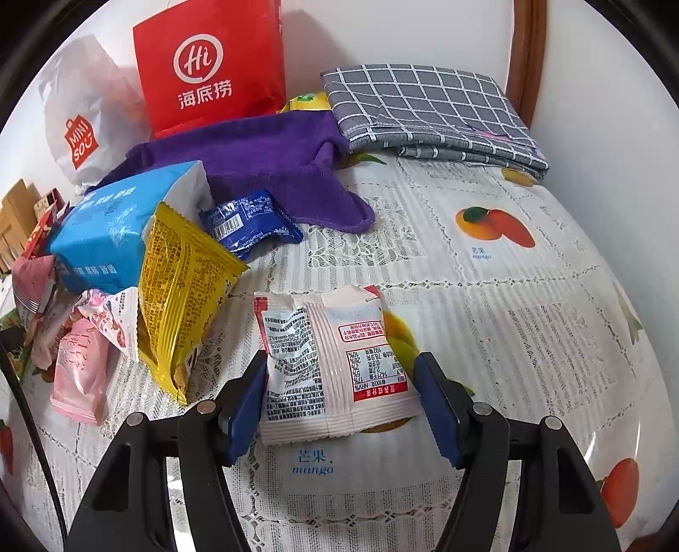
Q1. Give me the range from the camera to pixel (x=242, y=281). (in cm) Format: JSON
A1. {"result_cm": 15.5}

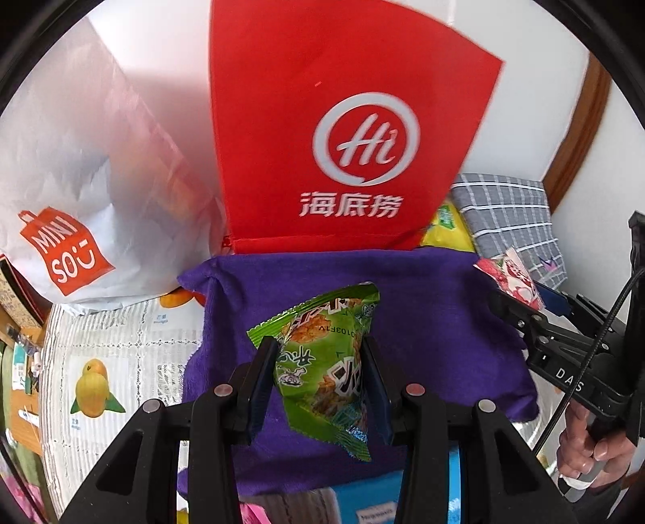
Q2. Give me the range from the camera to pixel (x=452, y=140). (in cm) Format: JSON
A2. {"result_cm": 16.9}

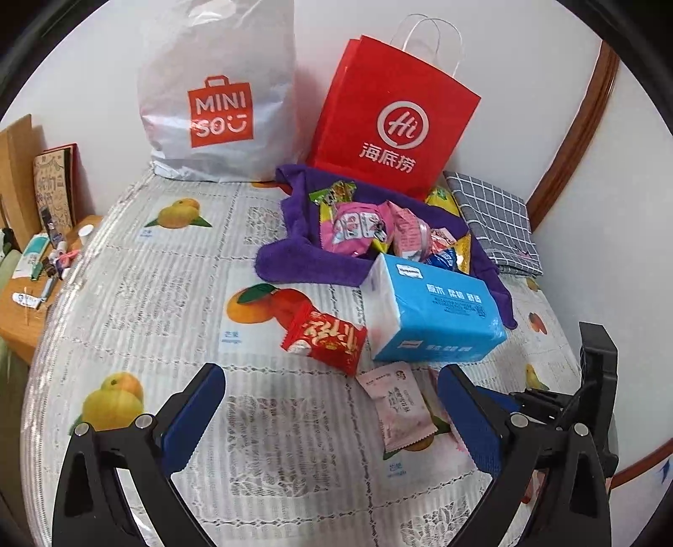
Q3. Give me the range from the camera to pixel (x=415, y=466). (in cm) Format: JSON
A3. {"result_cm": 17.1}

